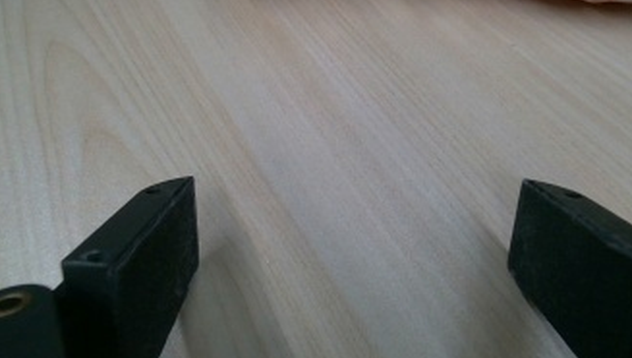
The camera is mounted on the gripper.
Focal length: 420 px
Is the spot at pixel column 625, row 262 less than 3 cm from the camera? Answer in JSON.
Answer: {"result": false}
How far from the camera would you say the spot at pixel column 194, row 99 is? Give it in centimetres. Roughly is fine. Answer in JSON.
Answer: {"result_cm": 13}
How far is it from the spot at pixel column 194, row 99 over to the spot at pixel column 230, row 22? Give it in centimetres. Roughly is fine. Answer in JSON.
Answer: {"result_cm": 3}
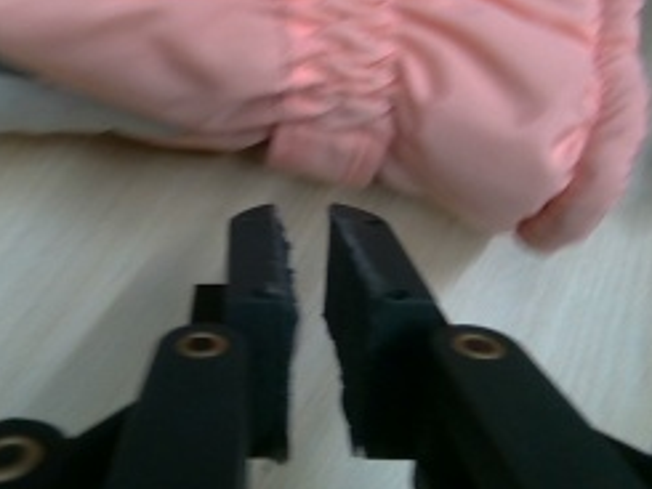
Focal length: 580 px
Is the spot at pixel column 554, row 43 less than 6.4 cm from the camera? Answer in JSON.
Answer: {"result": false}
How far from the camera would you say the spot at pixel column 192, row 14 is? Give it in centimetres. Roughly is fine. Answer in JSON.
Answer: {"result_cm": 9}
How far is it from the spot at pixel column 554, row 43 over to the spot at pixel column 49, row 30? Give it in centimetres. Roughly is fine. Answer in JSON.
Answer: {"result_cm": 9}
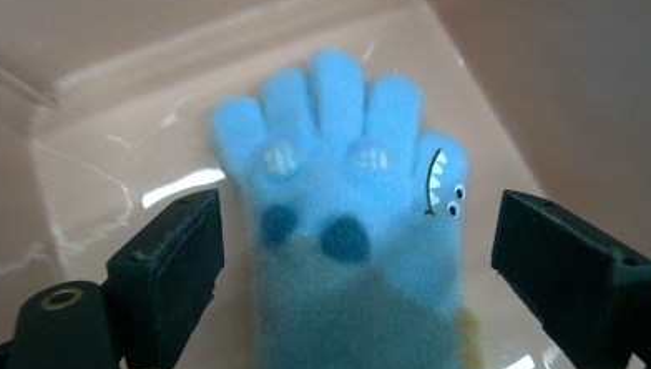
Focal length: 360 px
Is the spot at pixel column 540, row 334 less than 8 cm from the camera? Answer in JSON.
Answer: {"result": false}
How far from the camera would you say the spot at pixel column 171, row 57 is? Give it in centimetres. Roughly is fine. Answer in JSON.
Answer: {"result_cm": 15}
How far is it from the spot at pixel column 346, row 162 over to the spot at pixel column 560, row 236? Give it in centimetres. Roughly is fine. Answer in JSON.
Answer: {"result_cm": 7}
